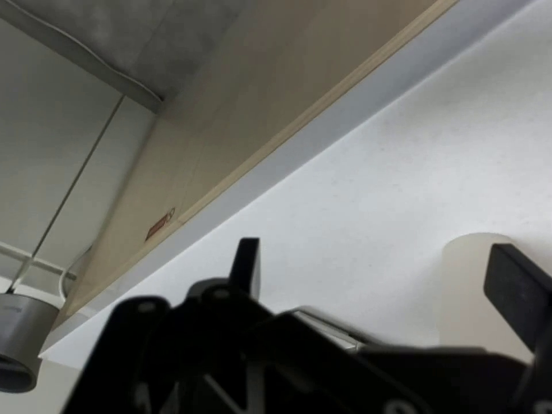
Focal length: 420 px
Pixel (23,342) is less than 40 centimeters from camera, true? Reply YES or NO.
NO
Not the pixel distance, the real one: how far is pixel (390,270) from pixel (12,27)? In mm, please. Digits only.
1251
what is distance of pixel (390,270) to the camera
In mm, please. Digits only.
401
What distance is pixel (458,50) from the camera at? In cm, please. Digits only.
22.0
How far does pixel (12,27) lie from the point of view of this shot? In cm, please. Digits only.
117.5
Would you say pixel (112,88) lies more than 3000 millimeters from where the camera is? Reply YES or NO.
NO
